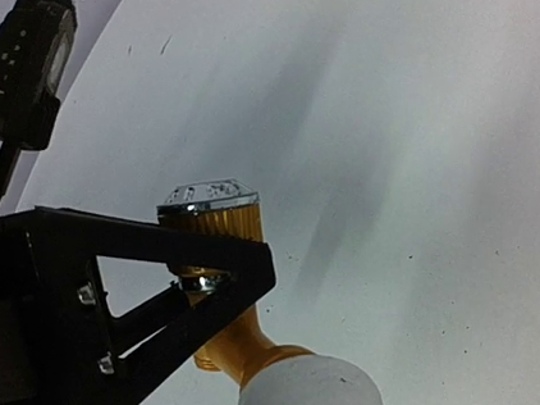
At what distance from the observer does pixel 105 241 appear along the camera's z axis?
117mm

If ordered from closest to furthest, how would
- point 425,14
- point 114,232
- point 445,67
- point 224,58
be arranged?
point 114,232 < point 445,67 < point 425,14 < point 224,58

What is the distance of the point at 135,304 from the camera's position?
1.186 feet

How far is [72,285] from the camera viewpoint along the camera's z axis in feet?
0.36

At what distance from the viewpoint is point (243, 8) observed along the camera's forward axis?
1.370ft

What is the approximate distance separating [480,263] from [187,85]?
1.012 ft

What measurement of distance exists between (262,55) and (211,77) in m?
0.05

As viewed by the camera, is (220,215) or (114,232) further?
(220,215)

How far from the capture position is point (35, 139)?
0.446 ft

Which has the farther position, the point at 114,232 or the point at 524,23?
the point at 524,23

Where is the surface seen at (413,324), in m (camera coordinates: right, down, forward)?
(0.087, 0.074, 0.251)

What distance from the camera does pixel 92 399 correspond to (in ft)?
0.36

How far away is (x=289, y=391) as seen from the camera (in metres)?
0.09

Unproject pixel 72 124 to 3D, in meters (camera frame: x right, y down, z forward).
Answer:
(-0.242, -0.096, 0.498)

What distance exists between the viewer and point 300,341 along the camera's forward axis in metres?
0.28

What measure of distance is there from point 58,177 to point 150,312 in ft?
1.22

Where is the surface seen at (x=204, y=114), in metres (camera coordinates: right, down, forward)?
(-0.060, -0.079, 0.390)

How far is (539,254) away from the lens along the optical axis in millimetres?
227

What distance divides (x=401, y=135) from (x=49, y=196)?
15.65 inches

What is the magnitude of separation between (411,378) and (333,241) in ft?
0.34

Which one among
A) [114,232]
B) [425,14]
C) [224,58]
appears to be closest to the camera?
[114,232]

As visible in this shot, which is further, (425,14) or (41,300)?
(425,14)
